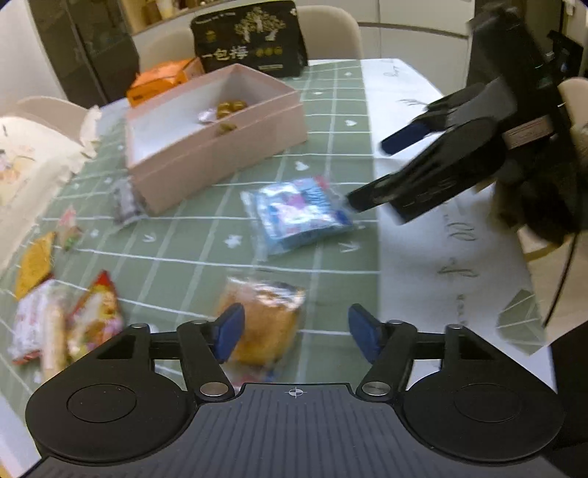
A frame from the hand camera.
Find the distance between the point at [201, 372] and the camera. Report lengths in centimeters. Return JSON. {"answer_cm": 6.6}
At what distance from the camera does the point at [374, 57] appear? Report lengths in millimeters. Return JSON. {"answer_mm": 984}
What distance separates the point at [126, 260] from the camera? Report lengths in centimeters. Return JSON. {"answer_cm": 24.3}
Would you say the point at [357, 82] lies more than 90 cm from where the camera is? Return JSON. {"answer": false}
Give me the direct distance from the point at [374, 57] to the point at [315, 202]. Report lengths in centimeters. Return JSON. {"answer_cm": 114.5}
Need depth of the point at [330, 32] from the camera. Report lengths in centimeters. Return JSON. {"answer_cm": 63.3}
